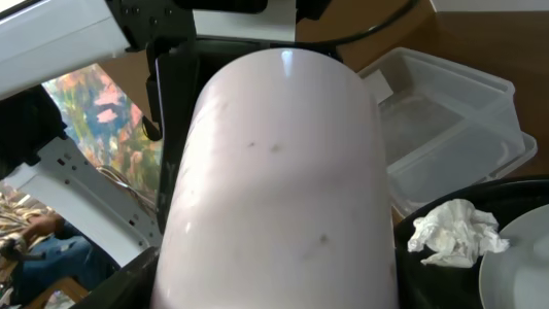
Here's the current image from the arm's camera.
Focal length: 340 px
Query: Between point (278, 4) and point (320, 70), which is nearer the lens?
Result: Point (320, 70).
Query: From the camera's viewpoint, is point (68, 16) closer in than point (63, 131)?
Result: Yes.
Query: what depth is point (149, 11) at
Result: 22.6 centimetres.
